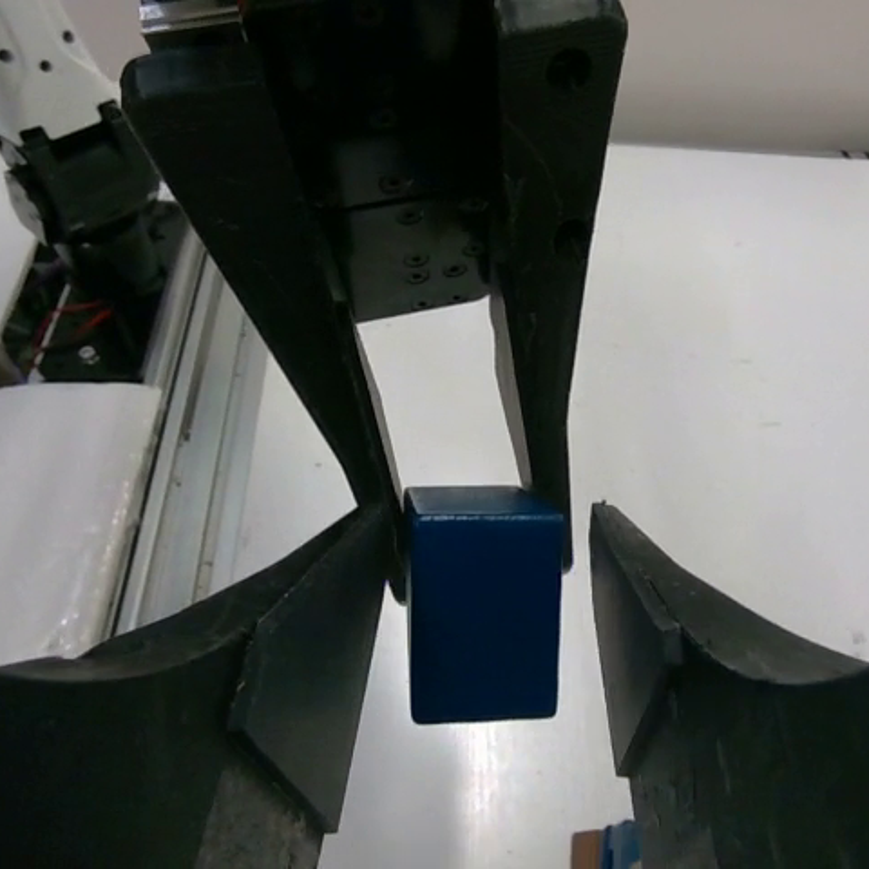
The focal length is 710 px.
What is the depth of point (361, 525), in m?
0.13
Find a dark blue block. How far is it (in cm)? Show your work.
Pixel: (484, 544)
Edge pixels: (408, 606), (560, 603)
Size in the image = sqrt((560 - 408)^2 + (606 - 603)^2) = 152 px
Actual size ≈ 3.0 cm
Depth = focal length * actual size / size in the image = 710 * 3.0 / 152 = 14.0 cm
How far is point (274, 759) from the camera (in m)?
0.08
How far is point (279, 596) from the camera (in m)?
0.09
